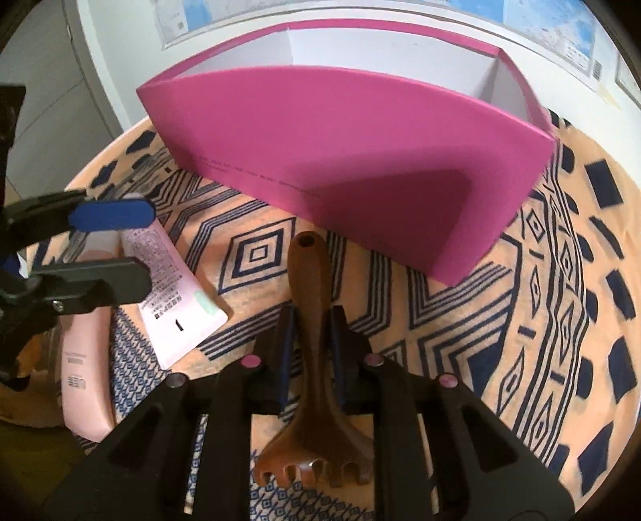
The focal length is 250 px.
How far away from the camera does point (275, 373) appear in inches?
2.94

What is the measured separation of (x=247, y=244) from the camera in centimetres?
16.3

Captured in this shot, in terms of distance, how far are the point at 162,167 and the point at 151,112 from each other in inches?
3.41

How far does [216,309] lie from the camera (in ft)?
0.422

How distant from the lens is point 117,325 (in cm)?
13.4

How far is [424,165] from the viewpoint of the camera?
8.1cm

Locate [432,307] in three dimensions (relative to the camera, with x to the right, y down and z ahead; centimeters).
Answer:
(6.8, 3.1, 12.3)

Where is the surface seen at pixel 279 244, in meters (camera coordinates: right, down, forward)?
(-0.021, -0.004, 0.160)

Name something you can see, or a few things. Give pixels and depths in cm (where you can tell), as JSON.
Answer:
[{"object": "brown wooden fork", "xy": [310, 341], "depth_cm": 11.1}, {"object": "orange cloth", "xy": [540, 320]}]

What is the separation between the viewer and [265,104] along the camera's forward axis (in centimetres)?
9.9

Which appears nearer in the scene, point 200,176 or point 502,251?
point 502,251

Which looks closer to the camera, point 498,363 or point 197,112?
point 498,363

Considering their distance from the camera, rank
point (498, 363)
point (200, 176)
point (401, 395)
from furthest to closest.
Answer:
1. point (200, 176)
2. point (498, 363)
3. point (401, 395)

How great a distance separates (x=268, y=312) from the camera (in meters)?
0.134

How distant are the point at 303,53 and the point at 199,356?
0.385 meters

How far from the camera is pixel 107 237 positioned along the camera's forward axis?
0.506ft

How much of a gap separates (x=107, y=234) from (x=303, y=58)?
341mm

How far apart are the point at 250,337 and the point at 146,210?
0.313 feet
